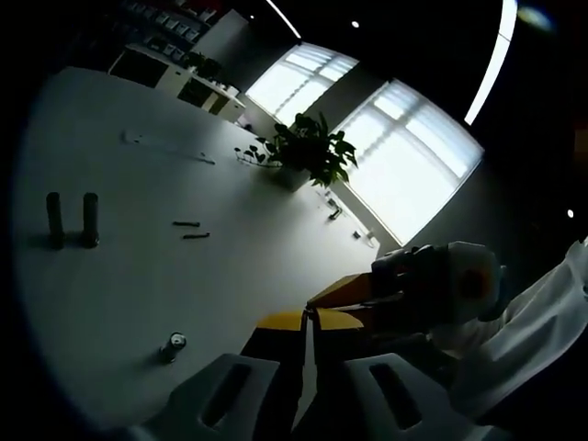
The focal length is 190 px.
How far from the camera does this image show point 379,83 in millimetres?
2201

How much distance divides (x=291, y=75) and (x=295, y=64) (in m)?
0.332

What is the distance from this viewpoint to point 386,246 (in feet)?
7.385

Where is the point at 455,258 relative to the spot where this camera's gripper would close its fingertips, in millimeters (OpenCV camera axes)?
(125, -29, 15)

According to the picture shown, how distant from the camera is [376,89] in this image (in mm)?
2233

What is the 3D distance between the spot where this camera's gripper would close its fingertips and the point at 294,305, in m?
0.242

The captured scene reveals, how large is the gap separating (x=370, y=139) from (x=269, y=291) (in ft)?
8.502

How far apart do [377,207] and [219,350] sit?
2.435 meters

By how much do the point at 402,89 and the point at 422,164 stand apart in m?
1.234

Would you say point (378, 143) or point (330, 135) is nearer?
point (330, 135)

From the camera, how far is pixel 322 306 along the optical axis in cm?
12.2

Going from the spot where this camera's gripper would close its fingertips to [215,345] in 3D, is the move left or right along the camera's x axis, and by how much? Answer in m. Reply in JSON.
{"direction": "left", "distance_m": 0.110}

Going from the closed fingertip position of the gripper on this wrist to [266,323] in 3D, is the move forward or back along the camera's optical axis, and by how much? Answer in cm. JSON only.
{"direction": "back", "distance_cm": 2.7}

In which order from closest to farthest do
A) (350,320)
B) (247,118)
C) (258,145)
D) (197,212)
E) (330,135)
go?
(350,320) → (197,212) → (330,135) → (258,145) → (247,118)

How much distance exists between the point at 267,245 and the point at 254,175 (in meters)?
0.356

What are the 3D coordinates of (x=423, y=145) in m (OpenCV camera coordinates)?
(1.529, -1.029, 2.070)

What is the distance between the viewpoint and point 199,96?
9.572 feet

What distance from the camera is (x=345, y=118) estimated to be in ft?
8.032

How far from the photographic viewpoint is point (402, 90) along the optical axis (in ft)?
6.920

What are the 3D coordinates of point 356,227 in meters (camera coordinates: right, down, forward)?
(0.392, 0.025, 1.504)

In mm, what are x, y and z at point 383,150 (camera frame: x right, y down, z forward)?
(1021, -978, 2303)

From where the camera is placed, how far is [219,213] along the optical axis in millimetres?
369

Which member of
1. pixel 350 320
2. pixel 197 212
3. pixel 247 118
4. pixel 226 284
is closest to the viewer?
pixel 350 320

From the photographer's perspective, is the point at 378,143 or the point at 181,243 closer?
the point at 181,243

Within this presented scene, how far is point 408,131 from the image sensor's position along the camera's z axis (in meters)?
2.142

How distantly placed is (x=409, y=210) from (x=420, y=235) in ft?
1.117

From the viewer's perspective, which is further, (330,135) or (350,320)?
(330,135)
